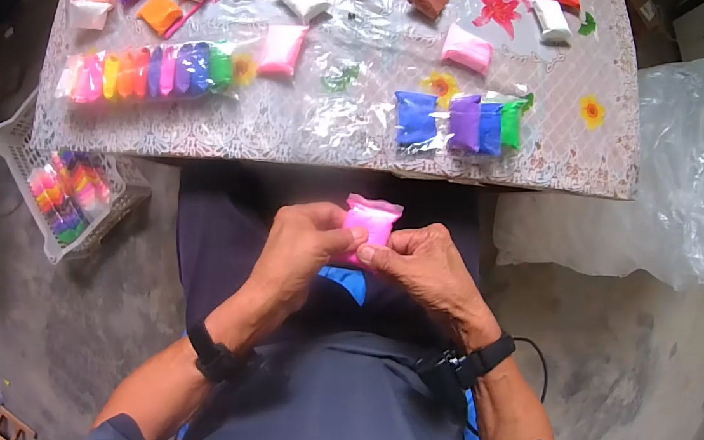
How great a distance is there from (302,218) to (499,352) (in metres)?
0.23

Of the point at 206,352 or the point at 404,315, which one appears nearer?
the point at 206,352

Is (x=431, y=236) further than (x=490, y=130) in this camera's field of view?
No

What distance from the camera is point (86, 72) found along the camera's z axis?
39.0cm

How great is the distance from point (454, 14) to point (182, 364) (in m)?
0.51

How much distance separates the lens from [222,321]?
0.32 meters

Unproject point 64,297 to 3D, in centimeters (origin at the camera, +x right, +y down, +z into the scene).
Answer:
(-94.3, 27.1, 102.3)

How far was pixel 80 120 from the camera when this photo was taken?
43.8 centimetres

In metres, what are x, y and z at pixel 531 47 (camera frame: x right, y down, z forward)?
(0.249, -0.228, 0.454)

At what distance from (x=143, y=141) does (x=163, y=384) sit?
0.30 metres

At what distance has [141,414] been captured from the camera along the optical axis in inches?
11.64

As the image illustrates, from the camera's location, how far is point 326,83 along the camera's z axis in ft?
1.46

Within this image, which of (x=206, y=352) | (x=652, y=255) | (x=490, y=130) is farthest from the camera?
(x=652, y=255)

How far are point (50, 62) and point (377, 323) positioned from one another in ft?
2.03

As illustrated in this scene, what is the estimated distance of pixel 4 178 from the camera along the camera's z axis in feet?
3.23

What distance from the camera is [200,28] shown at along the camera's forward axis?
43.8cm

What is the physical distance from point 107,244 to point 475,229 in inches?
43.08

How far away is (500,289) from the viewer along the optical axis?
1.09 meters

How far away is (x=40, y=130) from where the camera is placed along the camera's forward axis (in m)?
0.43

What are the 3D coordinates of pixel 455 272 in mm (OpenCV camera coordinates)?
(96, 49, 354)

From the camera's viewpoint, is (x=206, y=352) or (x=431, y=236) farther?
(x=431, y=236)

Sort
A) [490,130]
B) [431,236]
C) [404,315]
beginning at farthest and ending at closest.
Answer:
1. [404,315]
2. [490,130]
3. [431,236]

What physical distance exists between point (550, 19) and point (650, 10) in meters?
1.02
